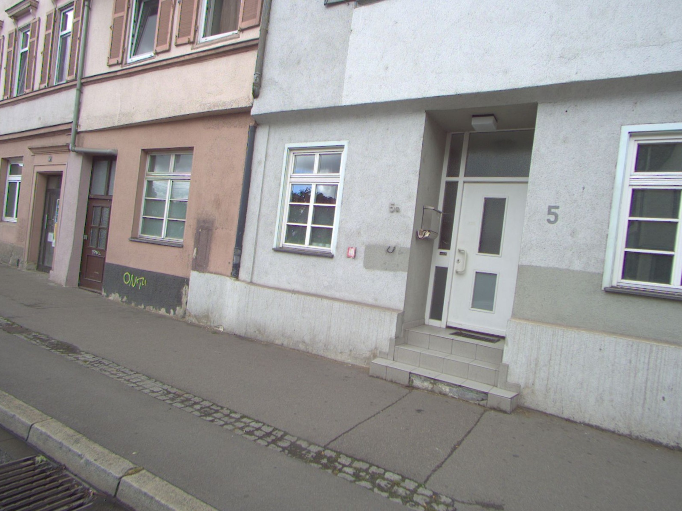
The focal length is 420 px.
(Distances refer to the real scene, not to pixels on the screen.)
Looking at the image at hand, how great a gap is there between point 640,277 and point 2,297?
10.0m

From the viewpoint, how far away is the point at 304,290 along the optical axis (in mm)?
6526

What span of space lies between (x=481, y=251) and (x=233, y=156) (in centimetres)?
442

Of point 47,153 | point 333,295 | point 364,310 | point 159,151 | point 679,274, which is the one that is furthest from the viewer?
point 47,153

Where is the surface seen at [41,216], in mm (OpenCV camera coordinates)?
(-7982, -987, 11152)

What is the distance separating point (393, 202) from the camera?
19.2 feet

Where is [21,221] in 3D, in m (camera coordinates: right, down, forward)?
(-8.70, -0.89, 11.40)

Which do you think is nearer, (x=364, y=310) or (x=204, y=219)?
(x=364, y=310)

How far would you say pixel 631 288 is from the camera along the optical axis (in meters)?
4.41

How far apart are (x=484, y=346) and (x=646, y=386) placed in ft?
5.64

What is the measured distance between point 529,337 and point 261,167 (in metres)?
4.82

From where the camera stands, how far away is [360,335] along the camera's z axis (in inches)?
226

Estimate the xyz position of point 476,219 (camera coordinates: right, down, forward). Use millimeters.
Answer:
(1980, -510, 6169)

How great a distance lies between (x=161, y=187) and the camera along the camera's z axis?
863 centimetres

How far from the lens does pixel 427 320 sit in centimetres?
637

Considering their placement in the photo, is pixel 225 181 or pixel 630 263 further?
pixel 225 181

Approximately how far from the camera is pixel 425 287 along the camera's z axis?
620 cm

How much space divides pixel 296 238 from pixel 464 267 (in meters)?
2.68

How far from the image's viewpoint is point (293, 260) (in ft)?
21.9

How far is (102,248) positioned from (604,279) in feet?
32.2

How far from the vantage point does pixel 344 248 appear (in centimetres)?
619

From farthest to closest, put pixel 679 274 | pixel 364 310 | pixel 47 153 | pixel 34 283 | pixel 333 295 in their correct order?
1. pixel 47 153
2. pixel 34 283
3. pixel 333 295
4. pixel 364 310
5. pixel 679 274

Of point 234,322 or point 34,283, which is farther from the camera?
point 34,283
